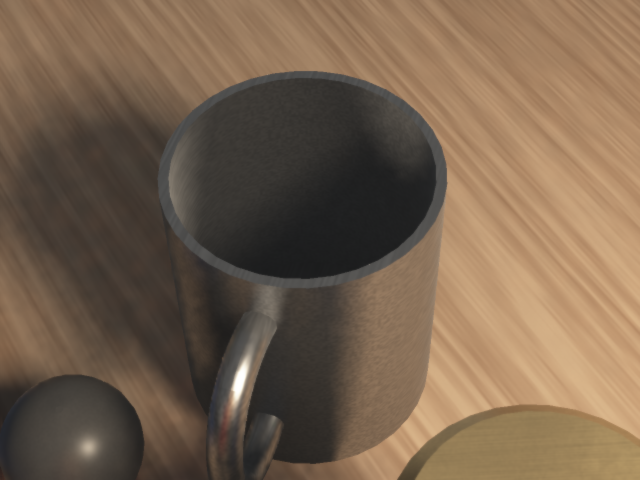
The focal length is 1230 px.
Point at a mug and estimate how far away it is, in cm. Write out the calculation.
Position in the image: (303, 216)
Edges: (283, 72), (351, 456)
Span in the image = sqrt((351 - 283)**2 + (456 - 72)**2) = 390 px
True span ~ 12.2 cm
Depth = focal length * true span / span in the image = 1230 * 12.2 / 390 = 38.5 cm
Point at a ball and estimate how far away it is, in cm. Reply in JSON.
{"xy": [71, 432], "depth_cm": 34.8}
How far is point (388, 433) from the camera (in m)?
0.39
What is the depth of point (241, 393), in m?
0.31
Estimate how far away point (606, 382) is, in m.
0.40
